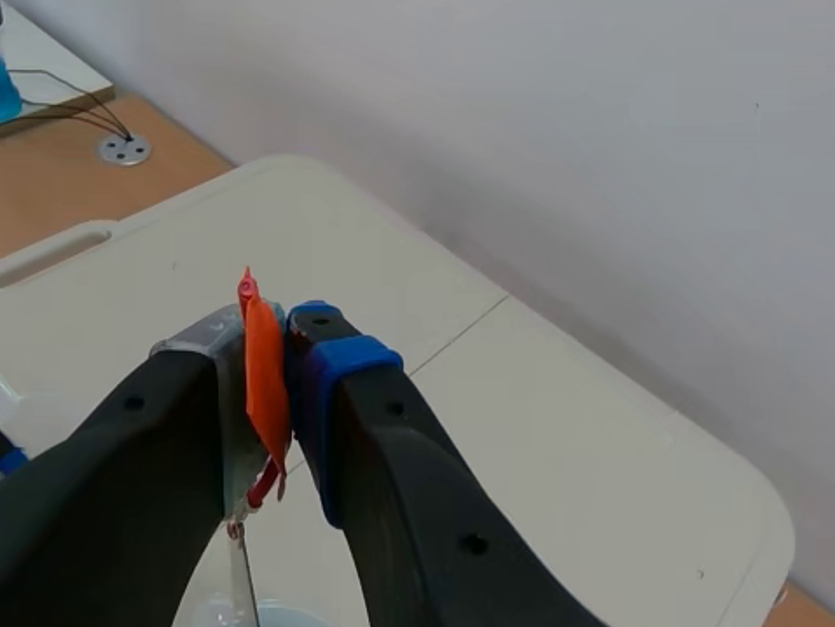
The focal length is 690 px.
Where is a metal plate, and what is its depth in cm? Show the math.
Pixel: (121, 152)
Edges: (98, 150), (149, 150)
Apparent size = 149 - 98 = 51 px
Real size ≈ 7.2 cm
Distance = focal length × real size / apparent size = 690 × 7.2 / 51 = 97.4 cm
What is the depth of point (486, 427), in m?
0.500
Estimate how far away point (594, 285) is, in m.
0.697
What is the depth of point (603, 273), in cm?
68.2
